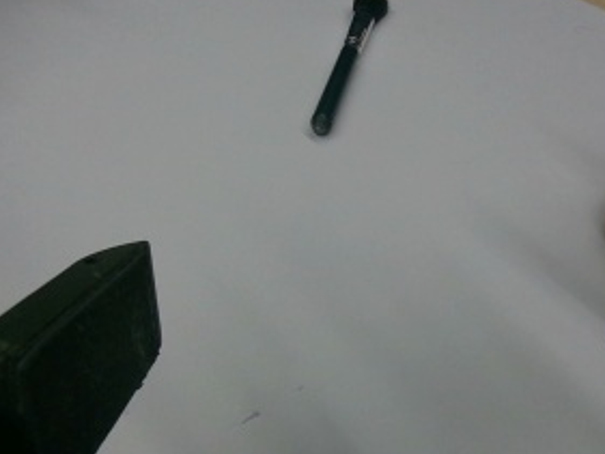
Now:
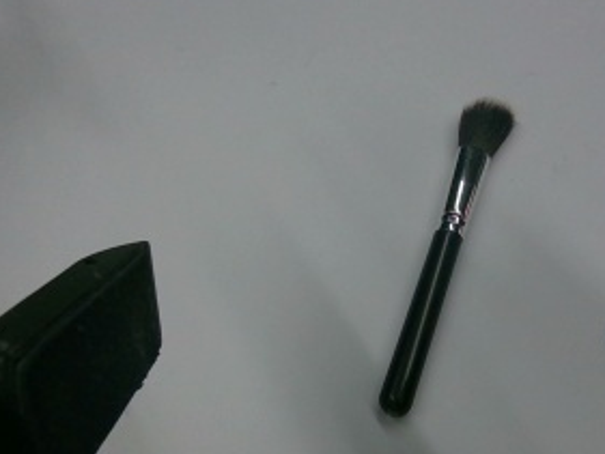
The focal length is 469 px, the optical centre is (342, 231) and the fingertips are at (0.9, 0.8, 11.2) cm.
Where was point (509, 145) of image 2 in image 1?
[387, 18]
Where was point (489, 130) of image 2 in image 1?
[374, 4]
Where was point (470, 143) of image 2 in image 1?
[361, 6]
